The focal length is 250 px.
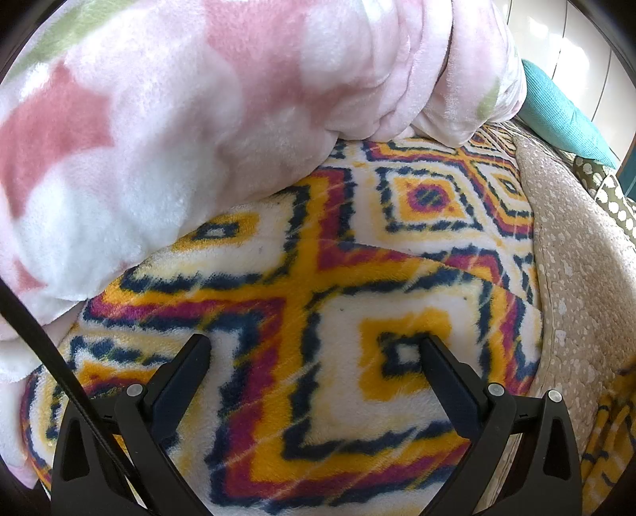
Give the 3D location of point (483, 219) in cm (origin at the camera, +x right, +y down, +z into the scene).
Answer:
(11.4, -3.2, 13.7)

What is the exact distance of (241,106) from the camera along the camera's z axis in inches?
3.03

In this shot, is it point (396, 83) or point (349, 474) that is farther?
point (396, 83)

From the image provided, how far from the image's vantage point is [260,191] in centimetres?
12.3

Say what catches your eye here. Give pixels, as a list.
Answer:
- patterned fleece blanket (318, 286)

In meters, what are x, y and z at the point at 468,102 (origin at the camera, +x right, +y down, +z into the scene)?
(0.115, -0.124, 0.126)

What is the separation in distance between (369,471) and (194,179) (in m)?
0.140

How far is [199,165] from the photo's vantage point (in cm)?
8.3

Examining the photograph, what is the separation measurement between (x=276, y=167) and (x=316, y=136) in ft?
0.095

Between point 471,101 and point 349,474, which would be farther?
point 471,101

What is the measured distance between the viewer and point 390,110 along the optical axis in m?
0.152

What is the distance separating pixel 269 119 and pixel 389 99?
0.352 ft

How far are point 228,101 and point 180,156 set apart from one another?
0.091ft

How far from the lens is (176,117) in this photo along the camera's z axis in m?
0.065

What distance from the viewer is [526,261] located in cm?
11.9

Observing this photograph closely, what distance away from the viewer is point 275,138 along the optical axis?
9.8 cm

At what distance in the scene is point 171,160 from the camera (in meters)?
0.074

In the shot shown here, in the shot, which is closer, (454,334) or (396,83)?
(454,334)
